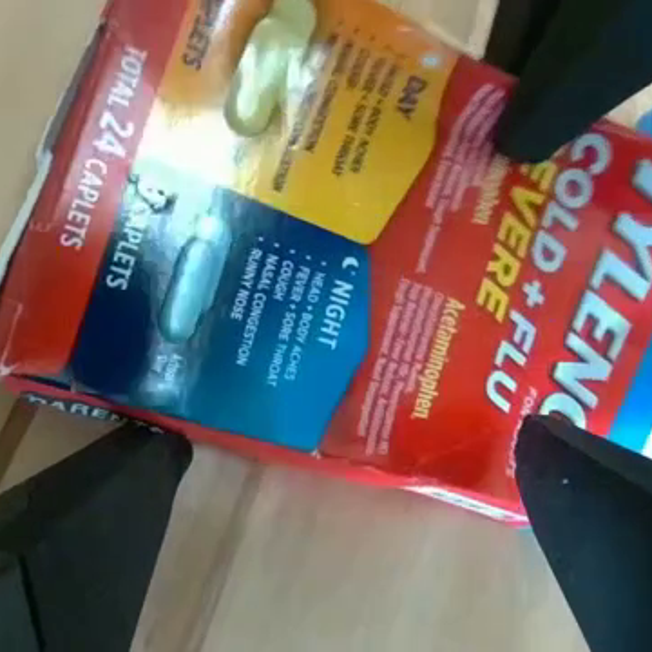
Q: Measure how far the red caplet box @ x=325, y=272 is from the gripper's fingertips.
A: 3 cm
